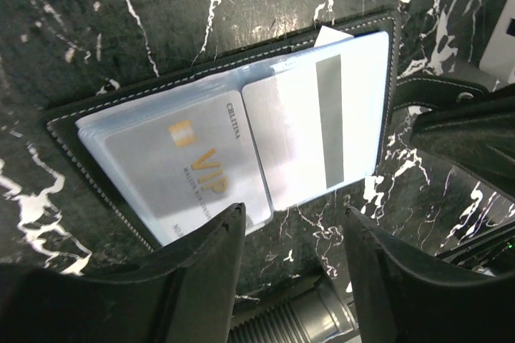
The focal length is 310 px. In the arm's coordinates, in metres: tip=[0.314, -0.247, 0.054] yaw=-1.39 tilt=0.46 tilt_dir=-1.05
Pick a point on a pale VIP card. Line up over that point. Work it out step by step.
Pale VIP card: pixel (182, 156)
Spot straight below the gripper: (274, 180)
Error right in the picture ≈ -0.041 m
Error up in the picture ≈ 0.031 m
Picture right, in the arm's axes = (cos(yaw), sin(yaw)) = (cos(-1.39), sin(-1.39)) = (0.180, -0.984)
Picture up, in the arm's axes = (-sin(yaw), cos(yaw)) = (0.984, 0.180)
Move = error right * picture right + error up * picture up = -0.041 * (0.180, -0.984) + 0.031 * (0.984, 0.180) = (0.023, 0.046) m
Goal = tip + move = (0.314, -0.247) + (0.023, 0.046) = (0.337, -0.201) m
Length of the move = sqrt(0.023^2 + 0.046^2) = 0.051 m
Lined up before moving (within 0.02 m)? 0.051 >= 0.02, so no
